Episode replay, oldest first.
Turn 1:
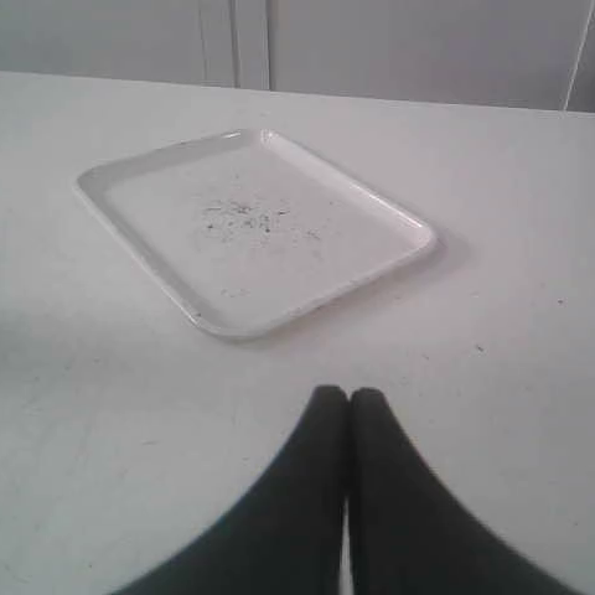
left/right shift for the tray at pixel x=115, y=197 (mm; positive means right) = -182
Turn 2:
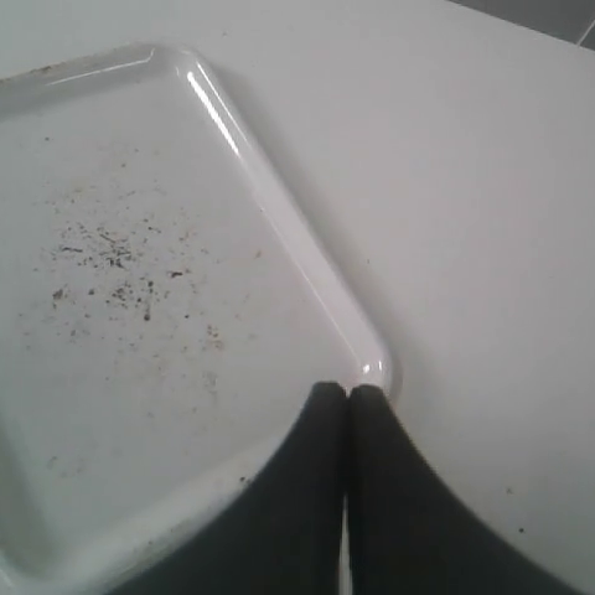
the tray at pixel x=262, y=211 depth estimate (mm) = 347
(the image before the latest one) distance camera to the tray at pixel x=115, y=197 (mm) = 495
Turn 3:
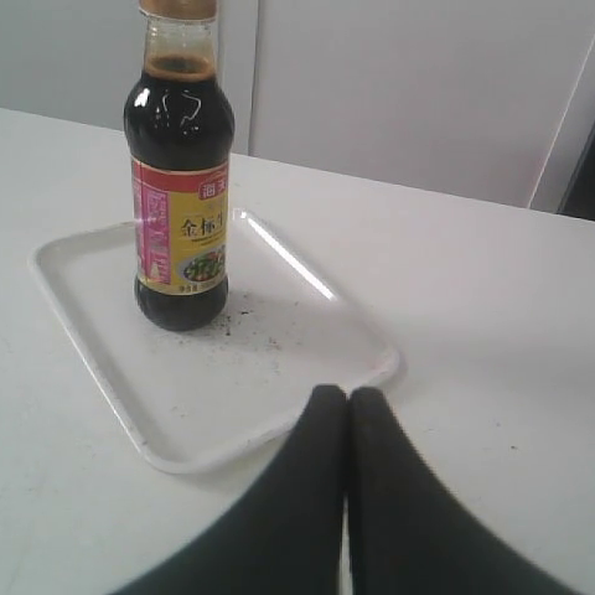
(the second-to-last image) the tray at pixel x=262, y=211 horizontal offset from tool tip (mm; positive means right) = -45
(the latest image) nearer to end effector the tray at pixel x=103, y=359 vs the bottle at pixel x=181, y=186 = bottle
